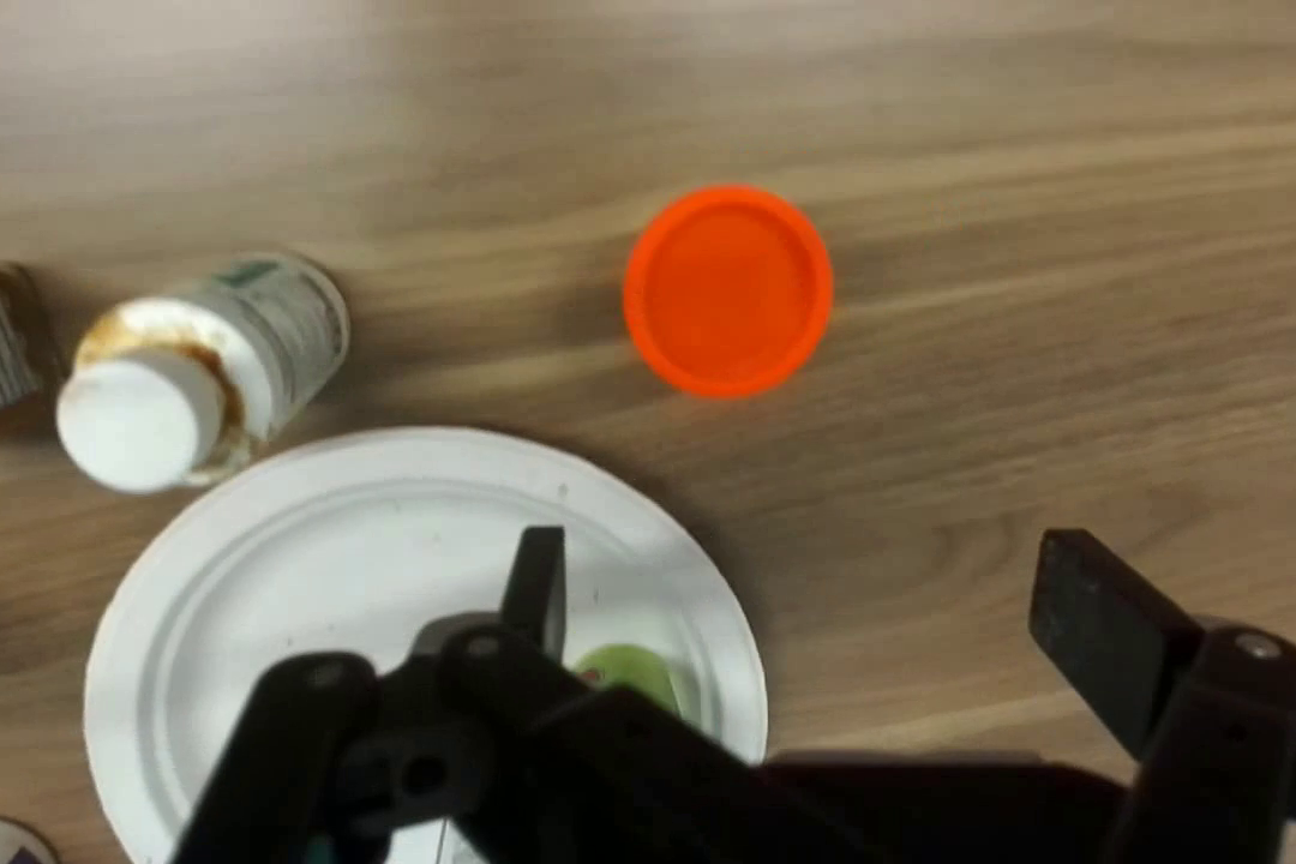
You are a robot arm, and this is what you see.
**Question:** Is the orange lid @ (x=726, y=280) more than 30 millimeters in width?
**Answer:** Yes

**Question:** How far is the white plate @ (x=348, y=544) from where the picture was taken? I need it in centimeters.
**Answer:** About 28 centimeters.

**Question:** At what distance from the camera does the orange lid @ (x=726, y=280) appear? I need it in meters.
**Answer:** The orange lid @ (x=726, y=280) sits about 0.21 meters away.

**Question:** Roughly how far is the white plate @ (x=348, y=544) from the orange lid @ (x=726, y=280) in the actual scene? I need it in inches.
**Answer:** Just about 6 inches.

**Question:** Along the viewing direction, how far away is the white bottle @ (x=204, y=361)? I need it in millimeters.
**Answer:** The depth is 187 millimeters.

